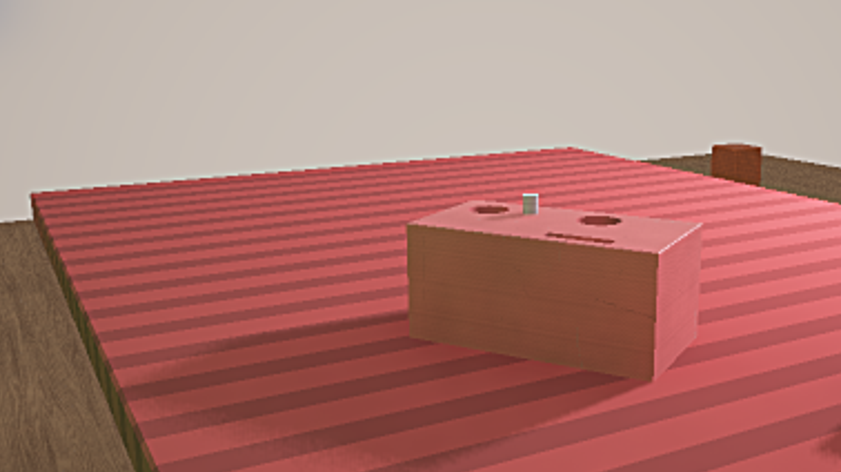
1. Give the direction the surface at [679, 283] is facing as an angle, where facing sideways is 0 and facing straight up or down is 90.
approx. 0 deg
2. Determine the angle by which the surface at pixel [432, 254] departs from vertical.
approx. 0 deg
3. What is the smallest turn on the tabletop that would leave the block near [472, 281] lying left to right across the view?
approx. 32 deg
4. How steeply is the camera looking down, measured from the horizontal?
approx. 13 deg
